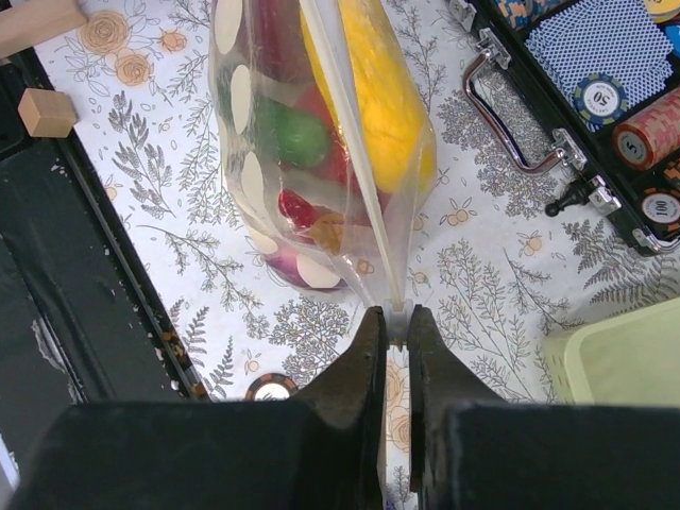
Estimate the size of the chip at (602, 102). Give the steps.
Real span ~ 4.0 cm
Edge pixels: (585, 77), (614, 120)
Span in the image = sqrt((614 - 585)**2 + (120 - 77)**2) = 52 px
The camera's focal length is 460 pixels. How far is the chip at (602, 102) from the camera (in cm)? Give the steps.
Depth = focal length * real span / span in the image = 460 * 4.0 / 52 = 35.4 cm
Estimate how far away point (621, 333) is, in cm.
35.1
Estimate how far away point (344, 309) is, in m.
0.35
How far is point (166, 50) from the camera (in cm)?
36.9
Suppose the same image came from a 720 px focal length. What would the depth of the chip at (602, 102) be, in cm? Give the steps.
Depth = focal length * real span / span in the image = 720 * 4.0 / 52 = 55.4 cm
